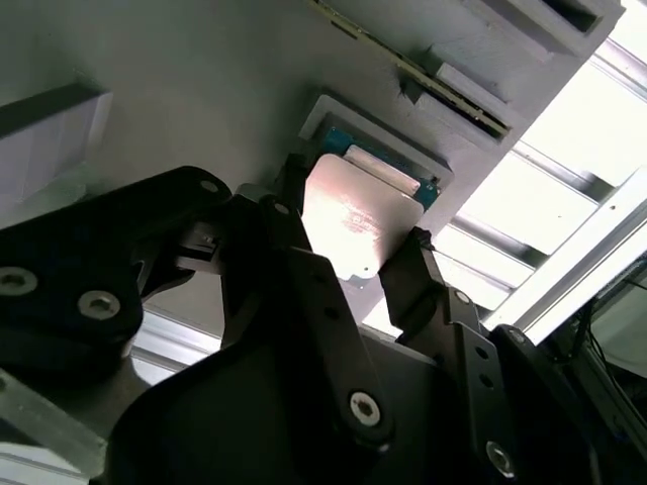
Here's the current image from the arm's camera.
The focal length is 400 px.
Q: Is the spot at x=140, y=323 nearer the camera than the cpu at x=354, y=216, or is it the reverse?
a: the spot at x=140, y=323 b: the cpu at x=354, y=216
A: a: the spot at x=140, y=323
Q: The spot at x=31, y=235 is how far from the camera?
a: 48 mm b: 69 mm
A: b: 69 mm
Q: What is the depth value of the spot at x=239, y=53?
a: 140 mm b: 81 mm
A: a: 140 mm
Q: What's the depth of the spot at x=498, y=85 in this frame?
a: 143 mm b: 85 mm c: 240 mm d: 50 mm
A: a: 143 mm
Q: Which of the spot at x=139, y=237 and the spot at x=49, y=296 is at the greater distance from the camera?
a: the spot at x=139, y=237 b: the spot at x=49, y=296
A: a: the spot at x=139, y=237
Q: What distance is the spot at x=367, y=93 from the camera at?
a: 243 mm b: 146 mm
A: b: 146 mm
